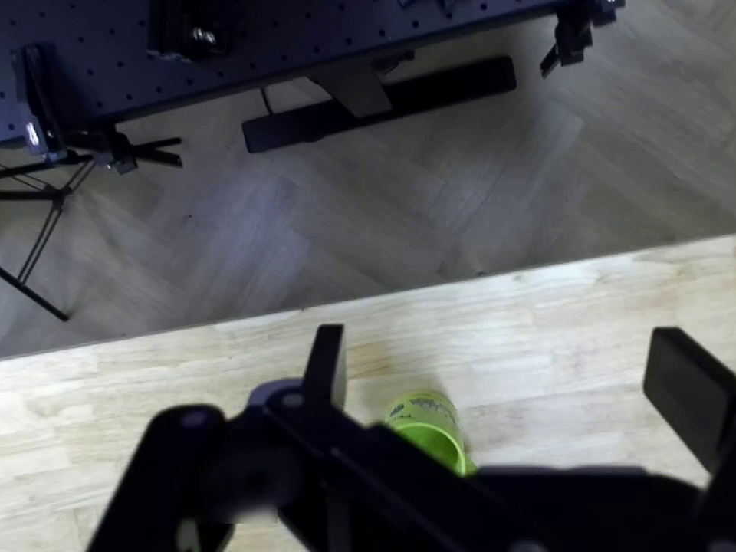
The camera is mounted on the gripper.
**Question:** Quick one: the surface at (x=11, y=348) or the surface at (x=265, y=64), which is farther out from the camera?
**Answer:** The surface at (x=11, y=348) sits farther back.

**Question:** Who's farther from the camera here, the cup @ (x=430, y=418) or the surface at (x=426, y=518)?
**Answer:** My answer is the cup @ (x=430, y=418).

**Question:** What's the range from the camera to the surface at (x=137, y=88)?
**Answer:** The camera is 0.590 meters from the surface at (x=137, y=88).

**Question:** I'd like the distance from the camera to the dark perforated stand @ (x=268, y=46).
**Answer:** Roughly 0.569 meters.

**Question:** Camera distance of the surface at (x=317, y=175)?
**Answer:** Roughly 1.326 meters from the viewpoint.

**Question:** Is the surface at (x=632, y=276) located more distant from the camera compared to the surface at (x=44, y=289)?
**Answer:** Nope

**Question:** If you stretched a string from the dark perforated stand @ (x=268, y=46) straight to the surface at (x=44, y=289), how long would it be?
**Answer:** Approximately 1.147 meters.

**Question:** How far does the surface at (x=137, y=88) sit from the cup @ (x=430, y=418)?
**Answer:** ~0.445 meters

